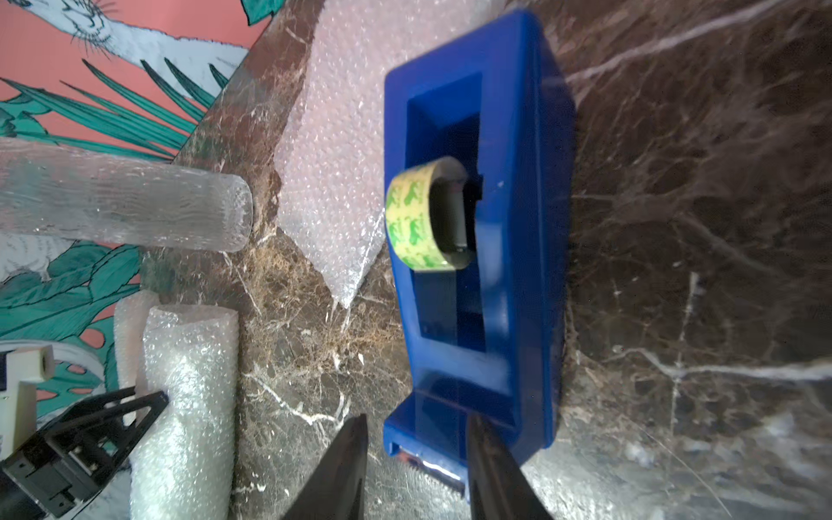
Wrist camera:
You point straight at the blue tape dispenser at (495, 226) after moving 0.025 metres right and 0.058 metres up.
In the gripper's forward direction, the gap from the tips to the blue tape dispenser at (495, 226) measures 0.023 metres.
